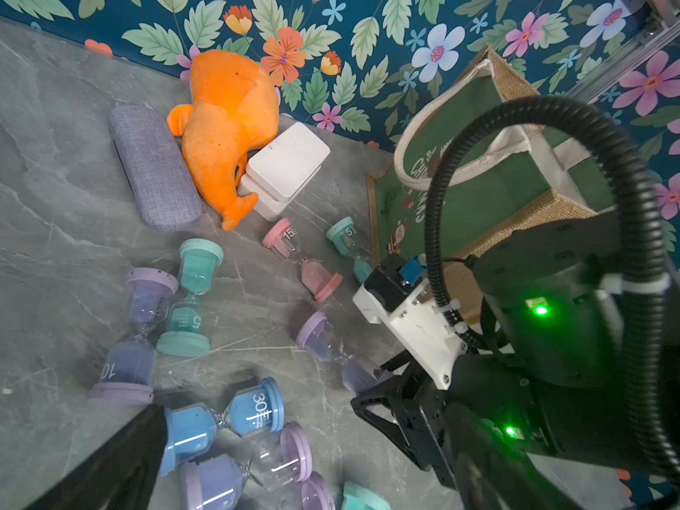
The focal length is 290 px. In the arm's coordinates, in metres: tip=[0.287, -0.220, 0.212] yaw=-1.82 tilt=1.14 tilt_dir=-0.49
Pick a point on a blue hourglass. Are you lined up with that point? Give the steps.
Blue hourglass: pixel (225, 420)
Going straight down, the gripper lands at: (207, 446)
Offset right in the image ~ 0.013 m
Offset up in the image ~ 0.019 m
Image right, in the arm's axes = (cos(yaw), sin(yaw)) = (cos(-1.82), sin(-1.82)) = (-0.247, -0.969)
Image up, in the arm's axes = (-sin(yaw), cos(yaw)) = (0.969, -0.247)
Move = offset right * image right + offset up * image up = 0.013 * (-0.247, -0.969) + 0.019 * (0.969, -0.247) = (0.015, -0.017) m
Target = tip + move = (0.287, -0.220) + (0.015, -0.017) = (0.302, -0.237) m
Distance to move = sqrt(0.015**2 + (-0.017)**2) = 0.023 m
Lined up (within 0.02 m)? 0.023 >= 0.02, so no
